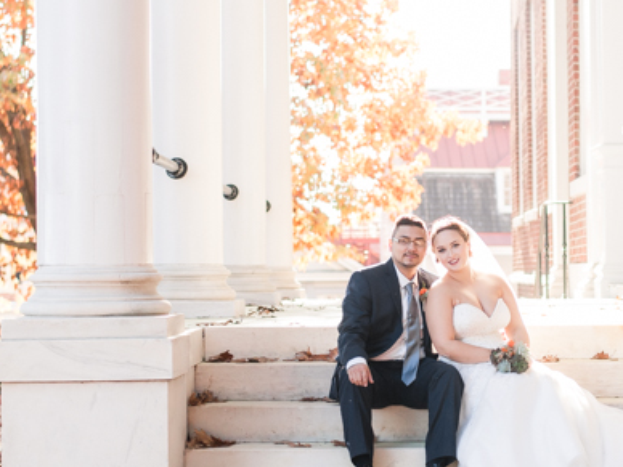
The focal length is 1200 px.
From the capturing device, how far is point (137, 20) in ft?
19.8

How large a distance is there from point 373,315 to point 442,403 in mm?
660

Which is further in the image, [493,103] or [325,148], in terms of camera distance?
[493,103]

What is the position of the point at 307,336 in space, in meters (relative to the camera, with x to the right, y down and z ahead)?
(-0.02, 0.60, 7.08)

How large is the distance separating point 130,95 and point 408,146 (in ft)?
49.2

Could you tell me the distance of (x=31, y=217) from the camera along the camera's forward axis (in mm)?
16644

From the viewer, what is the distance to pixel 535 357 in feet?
22.1

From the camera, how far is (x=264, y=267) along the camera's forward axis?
33.9 ft

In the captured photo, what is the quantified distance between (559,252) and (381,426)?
29.9 ft

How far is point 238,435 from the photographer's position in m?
6.49

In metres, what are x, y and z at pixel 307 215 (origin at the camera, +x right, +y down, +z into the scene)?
(-0.06, -0.28, 19.25)

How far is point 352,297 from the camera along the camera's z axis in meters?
6.27

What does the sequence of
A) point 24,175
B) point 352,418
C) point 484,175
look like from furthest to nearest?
1. point 484,175
2. point 24,175
3. point 352,418

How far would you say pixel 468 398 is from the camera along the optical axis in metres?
6.02

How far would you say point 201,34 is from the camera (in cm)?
799

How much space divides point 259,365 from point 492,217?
111 feet

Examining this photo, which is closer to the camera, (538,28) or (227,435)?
(227,435)

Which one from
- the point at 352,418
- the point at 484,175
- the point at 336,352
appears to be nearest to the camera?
the point at 352,418

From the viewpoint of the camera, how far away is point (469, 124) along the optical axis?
2242 cm

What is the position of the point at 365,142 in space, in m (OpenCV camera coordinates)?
(0.91, -1.54, 20.20)

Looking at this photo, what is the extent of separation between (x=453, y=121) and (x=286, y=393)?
15.5m

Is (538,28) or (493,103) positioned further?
(493,103)

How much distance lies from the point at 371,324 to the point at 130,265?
1.27 metres
